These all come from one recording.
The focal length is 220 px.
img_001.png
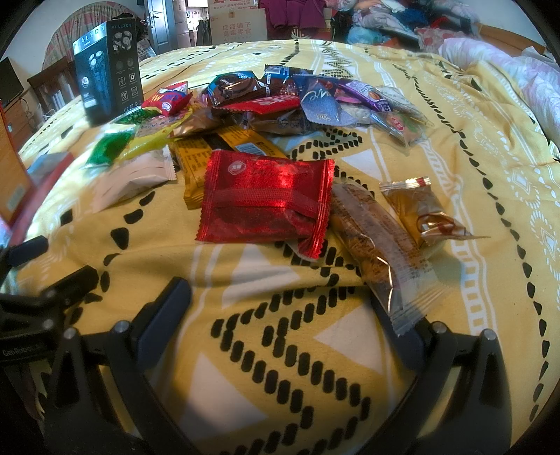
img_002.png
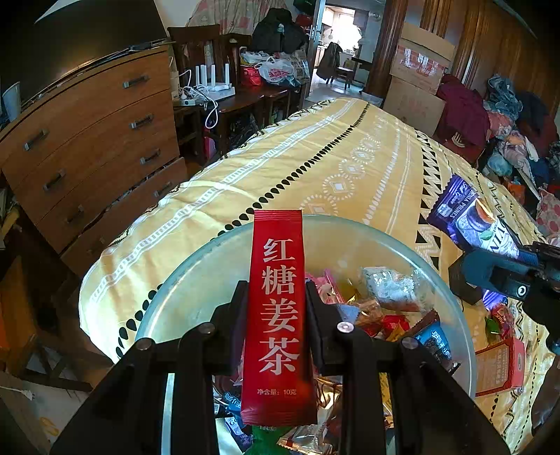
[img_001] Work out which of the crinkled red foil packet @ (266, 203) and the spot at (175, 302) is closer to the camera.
the spot at (175, 302)
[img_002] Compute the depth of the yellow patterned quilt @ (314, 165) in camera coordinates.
20 in
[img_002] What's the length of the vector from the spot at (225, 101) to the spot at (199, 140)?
11 in
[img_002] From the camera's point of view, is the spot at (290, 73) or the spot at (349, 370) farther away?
the spot at (290, 73)
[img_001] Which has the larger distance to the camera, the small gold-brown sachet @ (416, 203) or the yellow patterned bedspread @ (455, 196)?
the yellow patterned bedspread
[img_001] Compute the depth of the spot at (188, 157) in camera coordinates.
6 in
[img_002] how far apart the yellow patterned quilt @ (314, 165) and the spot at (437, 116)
53 in
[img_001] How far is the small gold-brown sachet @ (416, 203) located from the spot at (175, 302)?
6 in
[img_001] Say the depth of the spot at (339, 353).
3 in
